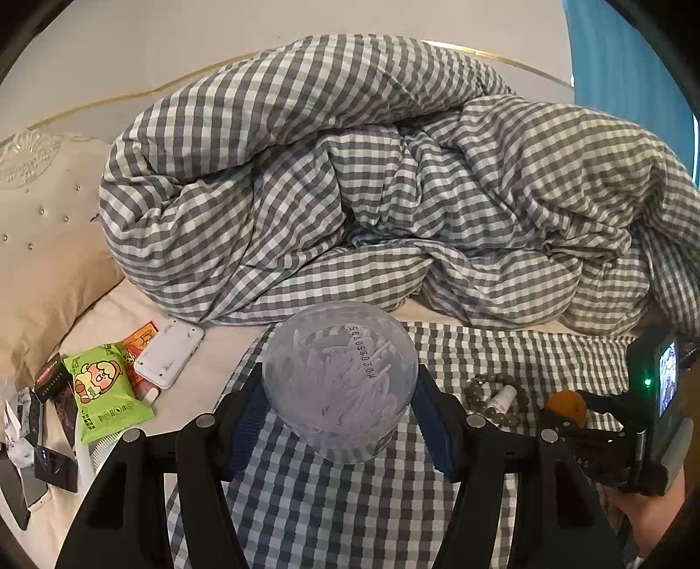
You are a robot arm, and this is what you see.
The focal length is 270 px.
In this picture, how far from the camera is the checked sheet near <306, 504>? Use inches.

7.0 inches

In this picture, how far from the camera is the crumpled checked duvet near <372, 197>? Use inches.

12.4 inches

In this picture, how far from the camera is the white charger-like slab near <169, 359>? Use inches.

11.5 inches

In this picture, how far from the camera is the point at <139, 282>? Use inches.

9.3 inches

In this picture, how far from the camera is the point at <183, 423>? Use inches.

9.5 inches

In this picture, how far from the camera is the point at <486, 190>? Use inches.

10.6 inches

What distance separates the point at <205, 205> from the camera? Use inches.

9.0 inches

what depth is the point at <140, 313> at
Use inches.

15.0 inches

